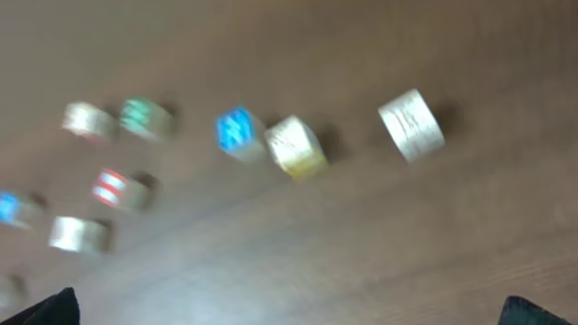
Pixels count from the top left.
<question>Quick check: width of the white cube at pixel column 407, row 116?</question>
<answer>approximately 29 mm</answer>
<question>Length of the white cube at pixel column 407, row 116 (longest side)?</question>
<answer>approximately 45 mm</answer>
